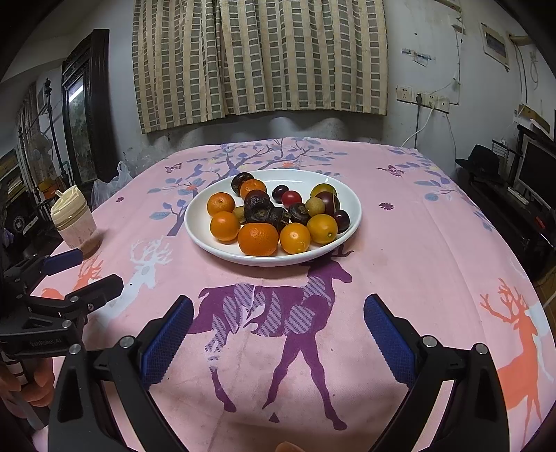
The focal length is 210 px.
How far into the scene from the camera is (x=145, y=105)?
3.111ft

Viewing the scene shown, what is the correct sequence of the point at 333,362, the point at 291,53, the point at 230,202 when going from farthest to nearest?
the point at 291,53
the point at 230,202
the point at 333,362

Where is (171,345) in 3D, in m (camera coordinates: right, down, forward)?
(-0.049, 0.049, 0.079)

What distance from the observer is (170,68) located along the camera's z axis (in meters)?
0.816

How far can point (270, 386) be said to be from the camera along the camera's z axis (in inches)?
5.49

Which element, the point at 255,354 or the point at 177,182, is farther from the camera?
the point at 177,182

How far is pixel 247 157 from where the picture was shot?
0.562 meters

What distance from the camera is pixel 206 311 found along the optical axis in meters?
0.200

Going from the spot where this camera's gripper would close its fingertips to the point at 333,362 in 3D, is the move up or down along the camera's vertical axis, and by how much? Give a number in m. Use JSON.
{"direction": "down", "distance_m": 0.066}

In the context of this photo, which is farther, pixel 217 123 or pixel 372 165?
pixel 217 123

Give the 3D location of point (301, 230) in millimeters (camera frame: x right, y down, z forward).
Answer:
(24, -7, 235)

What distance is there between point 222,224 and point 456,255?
0.316m

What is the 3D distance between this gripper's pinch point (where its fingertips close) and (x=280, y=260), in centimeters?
7.7

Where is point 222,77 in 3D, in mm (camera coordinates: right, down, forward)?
(-267, -753, 777)

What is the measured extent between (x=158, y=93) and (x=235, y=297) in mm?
1257

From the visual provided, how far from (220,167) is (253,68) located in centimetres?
64.3

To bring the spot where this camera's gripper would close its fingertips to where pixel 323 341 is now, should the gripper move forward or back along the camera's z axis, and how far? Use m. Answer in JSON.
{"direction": "forward", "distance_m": 0.038}

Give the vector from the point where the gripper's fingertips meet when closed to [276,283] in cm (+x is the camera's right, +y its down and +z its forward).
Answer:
(-0.4, 1.2, 9.4)

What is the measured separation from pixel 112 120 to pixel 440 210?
6.346 feet

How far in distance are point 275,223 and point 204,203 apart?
0.468 feet

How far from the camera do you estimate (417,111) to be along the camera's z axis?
2.678ft

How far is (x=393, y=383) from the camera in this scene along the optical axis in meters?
0.124

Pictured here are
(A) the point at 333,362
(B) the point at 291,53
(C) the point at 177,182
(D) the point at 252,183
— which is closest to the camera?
(A) the point at 333,362

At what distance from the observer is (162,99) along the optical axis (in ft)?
2.938

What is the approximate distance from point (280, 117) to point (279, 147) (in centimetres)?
53.8

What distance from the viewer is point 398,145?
0.956 meters

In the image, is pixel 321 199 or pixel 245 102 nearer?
pixel 321 199
